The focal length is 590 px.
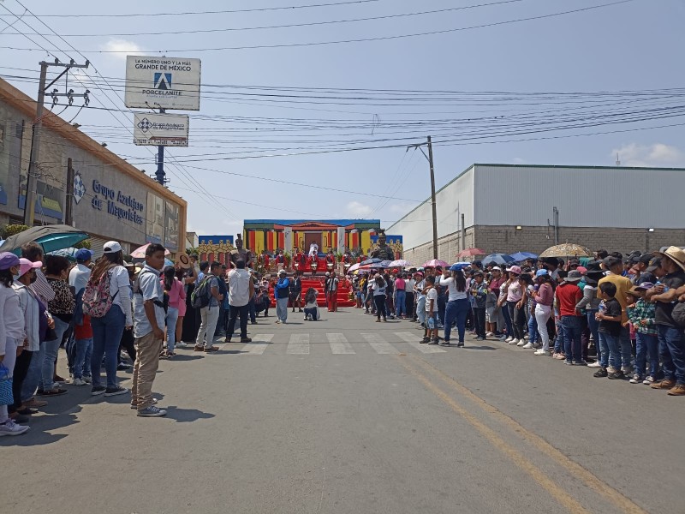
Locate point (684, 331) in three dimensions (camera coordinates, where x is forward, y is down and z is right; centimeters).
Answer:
(800, 102, 465)

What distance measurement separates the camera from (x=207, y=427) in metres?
6.29

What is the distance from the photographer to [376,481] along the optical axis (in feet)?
15.1

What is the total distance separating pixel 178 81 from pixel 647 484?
43.9 meters

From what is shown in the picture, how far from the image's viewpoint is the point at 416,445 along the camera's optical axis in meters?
5.54

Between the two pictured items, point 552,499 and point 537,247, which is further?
point 537,247

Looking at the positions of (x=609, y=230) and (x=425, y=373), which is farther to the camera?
(x=609, y=230)

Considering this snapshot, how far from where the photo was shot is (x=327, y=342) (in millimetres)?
14461

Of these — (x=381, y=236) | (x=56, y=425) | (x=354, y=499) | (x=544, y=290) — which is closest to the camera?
(x=354, y=499)

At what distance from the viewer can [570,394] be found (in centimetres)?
805

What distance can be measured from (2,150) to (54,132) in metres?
5.36

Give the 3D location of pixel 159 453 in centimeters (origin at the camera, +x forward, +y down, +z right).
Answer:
(540, 180, -168)

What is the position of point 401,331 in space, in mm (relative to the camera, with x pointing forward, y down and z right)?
(17234, 2193, 1717)

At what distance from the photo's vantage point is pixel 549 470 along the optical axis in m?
4.87

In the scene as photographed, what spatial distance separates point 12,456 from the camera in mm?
5367

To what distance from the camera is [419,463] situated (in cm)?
504

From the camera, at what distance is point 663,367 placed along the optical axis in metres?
8.50

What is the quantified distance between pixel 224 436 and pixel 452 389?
364 cm

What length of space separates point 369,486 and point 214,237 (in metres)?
58.1

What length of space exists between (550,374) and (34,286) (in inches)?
304

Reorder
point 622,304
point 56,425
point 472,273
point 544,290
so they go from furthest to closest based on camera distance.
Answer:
point 472,273 → point 544,290 → point 622,304 → point 56,425

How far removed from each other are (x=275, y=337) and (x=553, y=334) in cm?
705

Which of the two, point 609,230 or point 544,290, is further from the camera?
point 609,230
